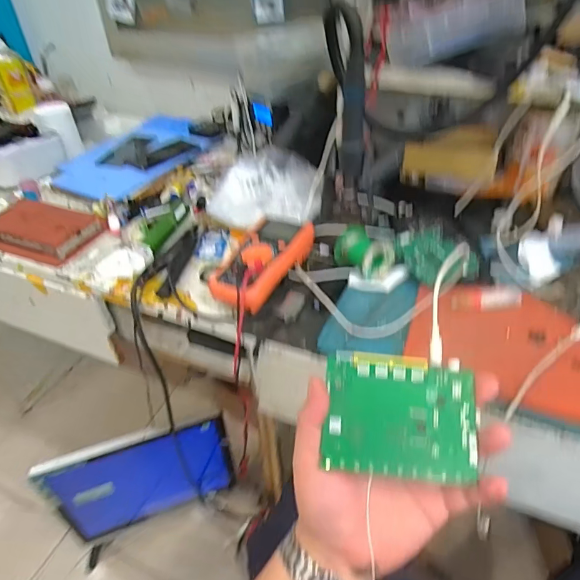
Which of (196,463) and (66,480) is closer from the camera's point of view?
(66,480)

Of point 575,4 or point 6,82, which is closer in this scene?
point 575,4

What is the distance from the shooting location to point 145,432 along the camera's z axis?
895 mm

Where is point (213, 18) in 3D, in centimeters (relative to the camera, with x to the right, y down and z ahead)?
(-18.2, -64.6, 101.9)

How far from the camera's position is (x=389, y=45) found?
62.0 cm

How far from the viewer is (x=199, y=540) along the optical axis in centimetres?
112.7

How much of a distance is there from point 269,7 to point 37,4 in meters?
0.774

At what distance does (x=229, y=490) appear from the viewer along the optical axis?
116.4cm

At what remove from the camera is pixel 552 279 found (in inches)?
24.48

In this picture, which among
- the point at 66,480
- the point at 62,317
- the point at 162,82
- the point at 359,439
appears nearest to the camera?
the point at 359,439

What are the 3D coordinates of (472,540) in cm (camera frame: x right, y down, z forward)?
(44.0, 60.4, 103.1)

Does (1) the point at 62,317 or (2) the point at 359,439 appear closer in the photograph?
(2) the point at 359,439

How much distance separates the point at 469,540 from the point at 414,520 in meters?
0.907

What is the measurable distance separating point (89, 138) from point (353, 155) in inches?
31.63

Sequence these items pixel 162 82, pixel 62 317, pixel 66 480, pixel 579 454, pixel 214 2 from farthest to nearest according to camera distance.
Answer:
pixel 62 317, pixel 162 82, pixel 214 2, pixel 66 480, pixel 579 454

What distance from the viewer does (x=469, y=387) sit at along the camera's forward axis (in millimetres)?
319

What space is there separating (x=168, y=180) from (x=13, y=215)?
29.0cm

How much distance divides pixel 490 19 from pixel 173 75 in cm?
88.3

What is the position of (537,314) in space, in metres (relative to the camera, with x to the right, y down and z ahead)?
(0.323, 0.031, 0.558)

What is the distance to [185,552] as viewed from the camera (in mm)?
1111

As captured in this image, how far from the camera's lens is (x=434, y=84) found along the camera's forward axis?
24.68 inches

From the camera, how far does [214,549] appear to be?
1.134m

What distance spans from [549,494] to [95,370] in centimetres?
143.7
